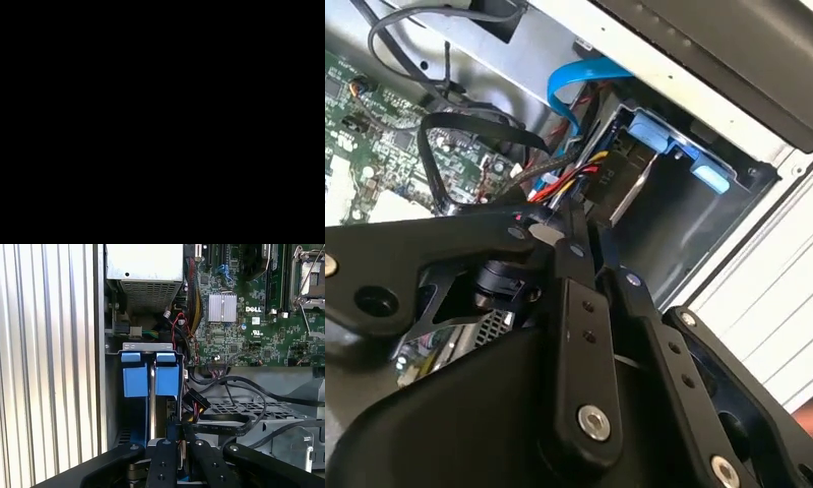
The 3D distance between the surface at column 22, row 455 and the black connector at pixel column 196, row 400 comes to 32 cm.
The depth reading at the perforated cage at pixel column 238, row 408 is 30 cm.
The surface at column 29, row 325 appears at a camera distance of 31 cm.
